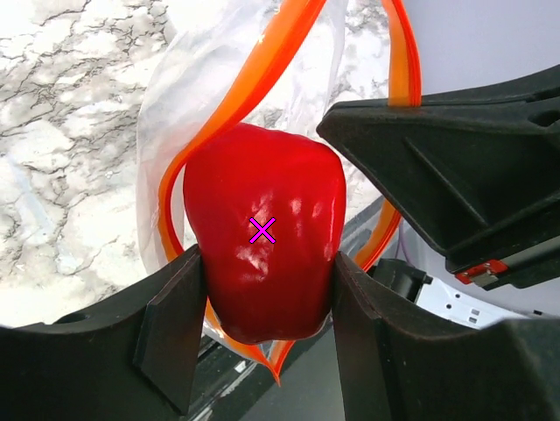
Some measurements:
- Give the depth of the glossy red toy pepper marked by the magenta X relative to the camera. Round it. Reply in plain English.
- Its depth is about 13cm.
